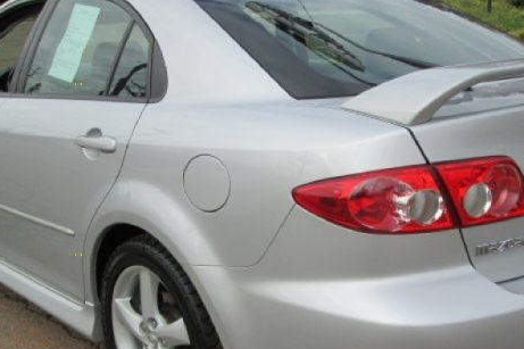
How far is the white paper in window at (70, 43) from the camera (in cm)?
311.1
